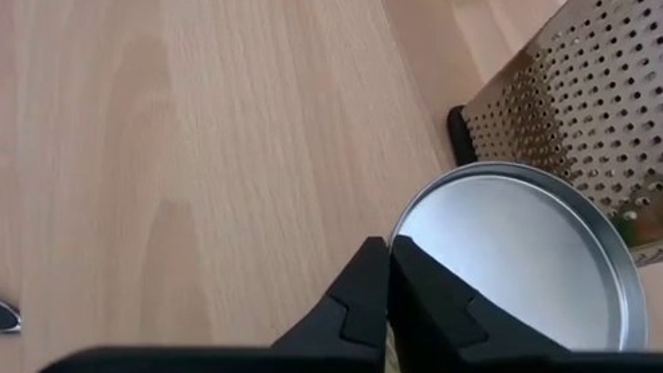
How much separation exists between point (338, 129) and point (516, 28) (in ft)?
0.61

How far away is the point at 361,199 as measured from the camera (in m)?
0.21

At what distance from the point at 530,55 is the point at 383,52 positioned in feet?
0.25

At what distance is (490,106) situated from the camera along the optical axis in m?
0.25

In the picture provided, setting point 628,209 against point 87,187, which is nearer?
point 628,209

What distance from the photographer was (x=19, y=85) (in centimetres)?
21.1

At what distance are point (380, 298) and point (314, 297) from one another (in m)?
0.13

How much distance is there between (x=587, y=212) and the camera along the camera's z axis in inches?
4.83

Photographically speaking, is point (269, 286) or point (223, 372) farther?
point (269, 286)

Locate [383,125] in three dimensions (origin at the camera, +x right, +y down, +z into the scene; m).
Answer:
(0.027, -0.032, 0.227)

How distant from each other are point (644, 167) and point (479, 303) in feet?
0.43

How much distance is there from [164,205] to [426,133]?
0.439ft

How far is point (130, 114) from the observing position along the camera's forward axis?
0.697 ft

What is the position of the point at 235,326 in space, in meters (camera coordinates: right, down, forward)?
(-0.040, 0.059, 0.186)

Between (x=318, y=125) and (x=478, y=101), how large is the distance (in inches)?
4.04

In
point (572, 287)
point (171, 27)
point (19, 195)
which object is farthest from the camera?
point (171, 27)

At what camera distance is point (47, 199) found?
0.20 m

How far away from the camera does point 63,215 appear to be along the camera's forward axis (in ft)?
0.63

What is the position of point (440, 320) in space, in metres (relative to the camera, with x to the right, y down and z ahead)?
(0.017, 0.020, 0.065)

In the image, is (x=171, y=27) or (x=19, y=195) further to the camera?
(x=171, y=27)

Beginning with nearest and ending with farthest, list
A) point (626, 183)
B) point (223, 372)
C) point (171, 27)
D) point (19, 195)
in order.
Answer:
point (223, 372)
point (626, 183)
point (19, 195)
point (171, 27)

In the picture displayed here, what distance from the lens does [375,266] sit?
0.08 m

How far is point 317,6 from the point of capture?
0.25 metres
